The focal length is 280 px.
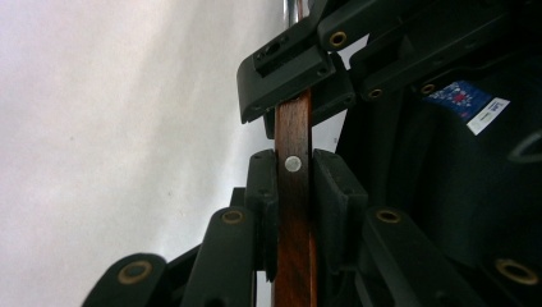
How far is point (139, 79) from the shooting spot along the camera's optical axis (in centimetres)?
15.0

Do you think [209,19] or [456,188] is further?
[456,188]

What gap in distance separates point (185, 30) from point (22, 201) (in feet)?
0.397

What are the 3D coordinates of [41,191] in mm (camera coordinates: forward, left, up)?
(137, 114, -19)

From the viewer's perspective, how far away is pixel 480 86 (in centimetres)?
24.7

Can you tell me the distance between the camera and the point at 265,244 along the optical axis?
7.0 cm

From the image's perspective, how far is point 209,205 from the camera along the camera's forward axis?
0.520ft

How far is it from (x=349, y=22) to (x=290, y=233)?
67 millimetres

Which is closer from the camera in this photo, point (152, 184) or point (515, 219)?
point (152, 184)

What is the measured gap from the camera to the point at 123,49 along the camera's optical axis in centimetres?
14.8

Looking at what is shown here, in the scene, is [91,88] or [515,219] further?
[515,219]

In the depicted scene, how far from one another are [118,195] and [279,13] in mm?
141

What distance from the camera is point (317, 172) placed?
8.7 cm

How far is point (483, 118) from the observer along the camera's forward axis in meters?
0.238

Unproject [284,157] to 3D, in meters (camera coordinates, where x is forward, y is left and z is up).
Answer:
(0.092, -0.004, -0.001)

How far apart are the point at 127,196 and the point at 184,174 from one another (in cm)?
3.1

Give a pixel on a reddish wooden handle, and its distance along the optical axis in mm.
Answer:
(294, 224), 89 mm

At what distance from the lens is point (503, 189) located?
0.225 meters
